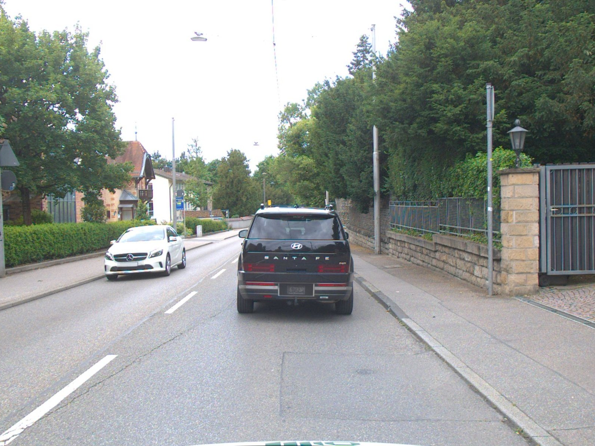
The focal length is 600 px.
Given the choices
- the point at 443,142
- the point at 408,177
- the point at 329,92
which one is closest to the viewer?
the point at 443,142

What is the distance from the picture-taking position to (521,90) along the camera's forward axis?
12.7 meters

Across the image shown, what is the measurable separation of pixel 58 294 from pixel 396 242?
38.0ft

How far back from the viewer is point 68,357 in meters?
6.64

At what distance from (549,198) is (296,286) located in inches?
190

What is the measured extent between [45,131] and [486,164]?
2052 centimetres

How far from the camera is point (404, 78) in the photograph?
13.2 m

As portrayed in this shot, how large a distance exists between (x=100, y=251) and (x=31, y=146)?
584 cm

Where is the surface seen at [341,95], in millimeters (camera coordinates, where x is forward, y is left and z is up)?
(29072, -2154, 5881)

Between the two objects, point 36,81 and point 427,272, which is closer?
point 427,272

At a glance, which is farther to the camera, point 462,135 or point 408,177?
point 408,177

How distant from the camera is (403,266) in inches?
696

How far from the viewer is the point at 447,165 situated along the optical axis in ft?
47.0

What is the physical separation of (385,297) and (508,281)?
7.22ft

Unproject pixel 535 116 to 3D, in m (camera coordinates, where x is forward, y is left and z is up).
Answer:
(12.43, -4.88, 2.09)

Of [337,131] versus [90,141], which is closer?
[90,141]

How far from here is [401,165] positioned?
2044cm

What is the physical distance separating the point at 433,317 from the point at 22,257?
15549 mm

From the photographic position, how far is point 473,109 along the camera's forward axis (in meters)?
12.5

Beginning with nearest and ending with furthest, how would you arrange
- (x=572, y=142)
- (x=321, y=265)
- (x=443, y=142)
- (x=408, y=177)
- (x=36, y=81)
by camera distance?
(x=321, y=265), (x=572, y=142), (x=443, y=142), (x=408, y=177), (x=36, y=81)

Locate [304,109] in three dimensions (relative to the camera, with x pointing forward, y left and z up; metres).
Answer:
(71.21, -0.85, 12.86)

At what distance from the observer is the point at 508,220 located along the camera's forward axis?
1054 centimetres

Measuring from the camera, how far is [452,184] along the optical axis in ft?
45.4
